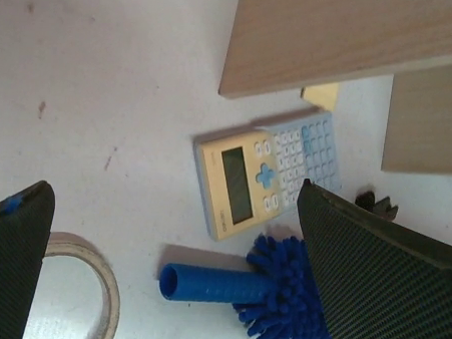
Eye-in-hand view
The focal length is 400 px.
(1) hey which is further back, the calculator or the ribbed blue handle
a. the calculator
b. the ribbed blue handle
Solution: a
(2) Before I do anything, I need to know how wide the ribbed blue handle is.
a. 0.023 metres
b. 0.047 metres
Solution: a
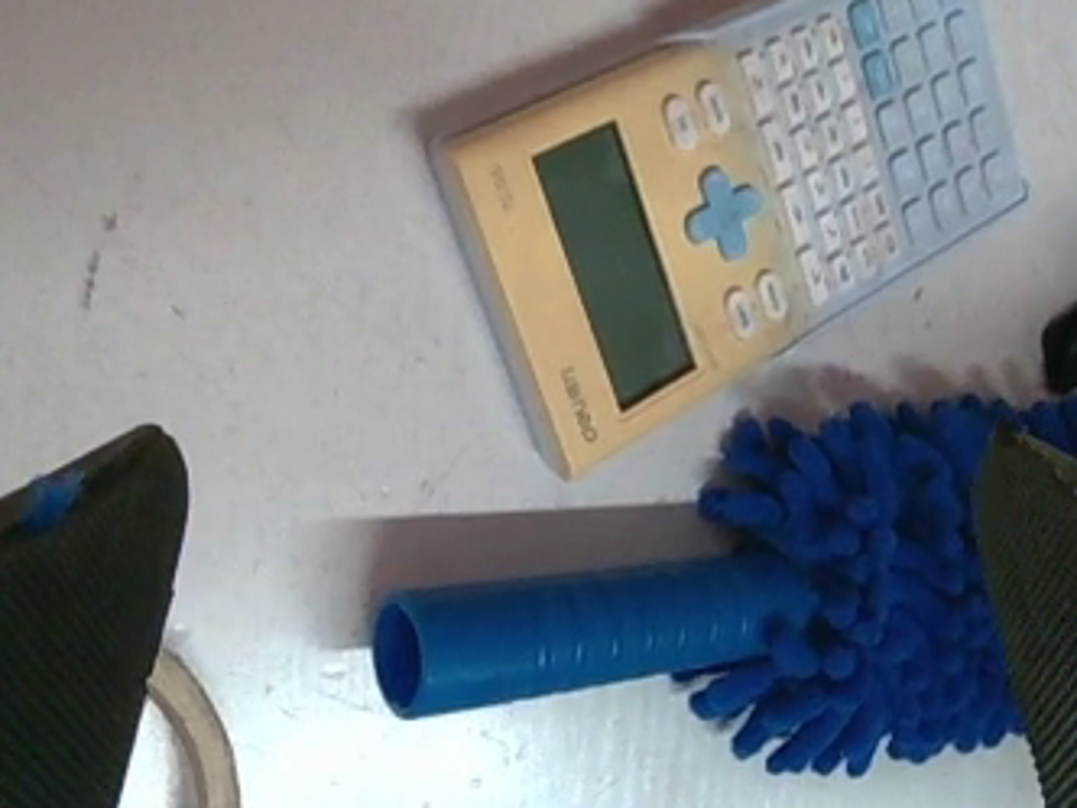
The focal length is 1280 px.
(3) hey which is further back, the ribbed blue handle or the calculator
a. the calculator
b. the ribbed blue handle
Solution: a
